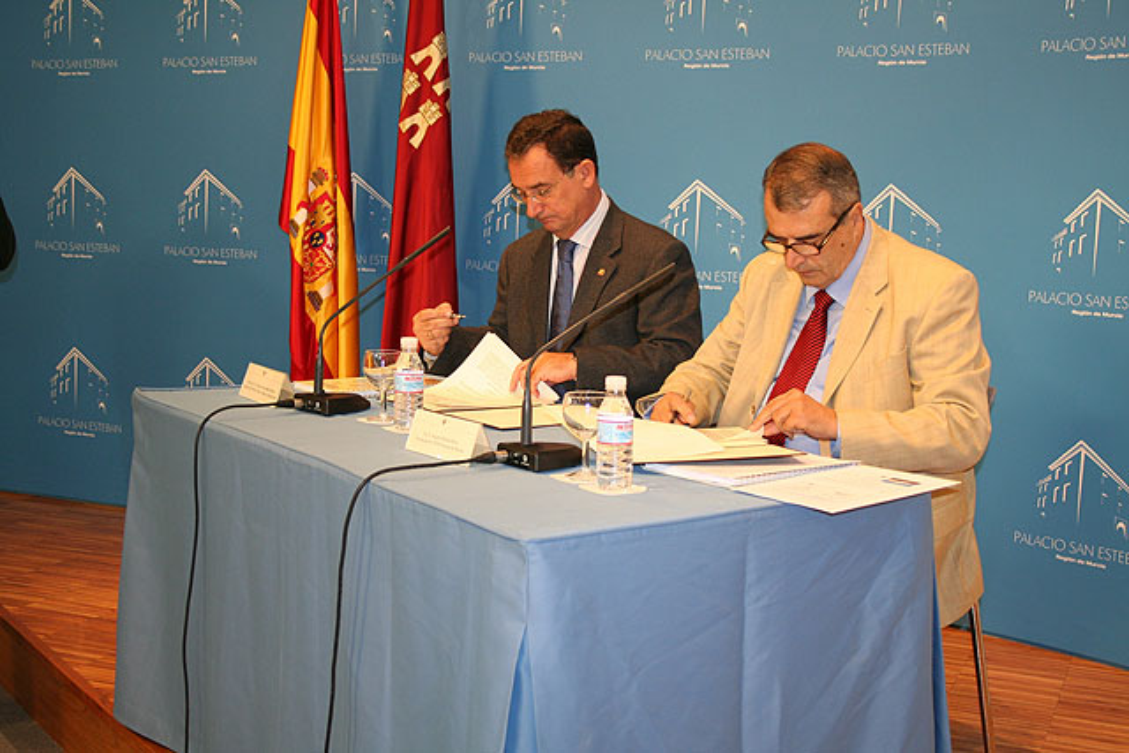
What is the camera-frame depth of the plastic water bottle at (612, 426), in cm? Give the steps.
Edges: (615, 375), (613, 491)
Physical span parallel to the image plane ≈ 17.2 cm
Apparent span = √((615 − 613)² + (491 − 375)²) = 116 px
Focal length ≈ 1100 px
Distance = focal length × physical span ÷ apparent span = 1100 × 17.2 ÷ 116 = 163.1 cm
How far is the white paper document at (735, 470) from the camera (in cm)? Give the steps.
Edges: (669, 475), (851, 462)
Physical span parallel to the image plane ≈ 29.5 cm
Apparent span = √((851 − 669)² + (475 − 462)²) = 182 px
Distance = focal length × physical span ÷ apparent span = 1100 × 29.5 ÷ 182 = 178.3 cm
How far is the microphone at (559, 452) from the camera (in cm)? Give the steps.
Edges: (658, 269), (560, 470)
Physical span parallel to the image plane ≈ 36.2 cm
Apparent span = √((658 − 560)² + (470 − 269)²) = 224 px
Distance = focal length × physical span ÷ apparent span = 1100 × 36.2 ÷ 224 = 177.8 cm
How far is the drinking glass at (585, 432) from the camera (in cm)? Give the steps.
Edges: (588, 390), (576, 481)
Physical span parallel to the image plane ≈ 14.4 cm
Apparent span = √((588 − 576)² + (481 − 390)²) = 92 px
Distance = focal length × physical span ÷ apparent span = 1100 × 14.4 ÷ 92 = 172.2 cm
